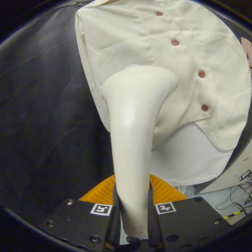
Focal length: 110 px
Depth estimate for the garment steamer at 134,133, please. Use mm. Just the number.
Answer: 93
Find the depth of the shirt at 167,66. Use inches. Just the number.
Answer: 6.6
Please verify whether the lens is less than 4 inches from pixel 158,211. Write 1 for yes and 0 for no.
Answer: 1
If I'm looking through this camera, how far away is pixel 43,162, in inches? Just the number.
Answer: 15.2
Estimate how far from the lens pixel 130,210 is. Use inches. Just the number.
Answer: 3.3
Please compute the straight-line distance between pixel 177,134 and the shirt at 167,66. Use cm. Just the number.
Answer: 16.4
